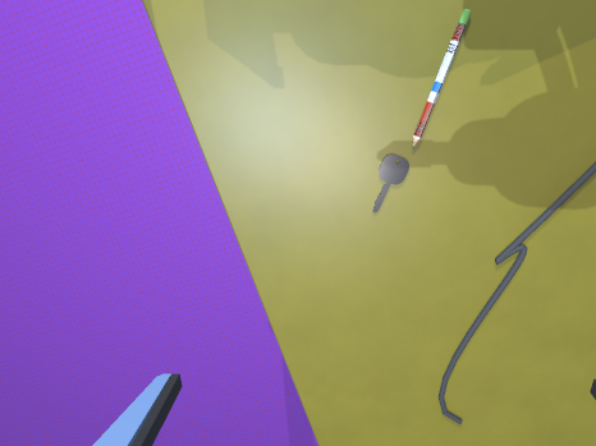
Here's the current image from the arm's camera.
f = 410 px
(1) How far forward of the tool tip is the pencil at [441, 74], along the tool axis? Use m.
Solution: About 0.286 meters
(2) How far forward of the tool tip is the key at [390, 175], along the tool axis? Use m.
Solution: About 0.287 meters
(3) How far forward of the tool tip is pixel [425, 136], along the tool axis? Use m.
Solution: About 0.291 meters
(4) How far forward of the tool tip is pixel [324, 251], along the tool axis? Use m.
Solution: About 0.288 meters
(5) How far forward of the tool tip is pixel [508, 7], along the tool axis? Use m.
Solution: About 0.294 meters
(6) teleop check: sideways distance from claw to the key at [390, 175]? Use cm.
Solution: 3.3 centimeters to the right
